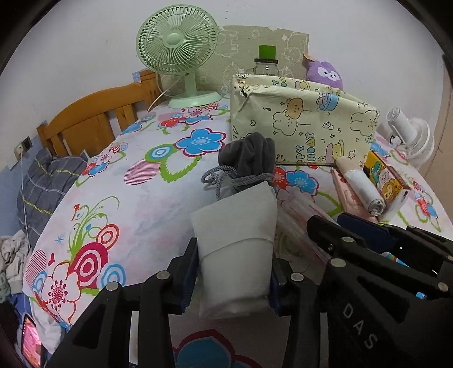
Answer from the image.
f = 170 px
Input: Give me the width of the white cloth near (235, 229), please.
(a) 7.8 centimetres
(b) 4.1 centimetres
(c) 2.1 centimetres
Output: (b) 4.1 centimetres
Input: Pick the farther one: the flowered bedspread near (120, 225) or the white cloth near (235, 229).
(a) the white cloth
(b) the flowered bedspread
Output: (b) the flowered bedspread
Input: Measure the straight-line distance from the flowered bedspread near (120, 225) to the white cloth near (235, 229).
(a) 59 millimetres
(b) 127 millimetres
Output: (b) 127 millimetres
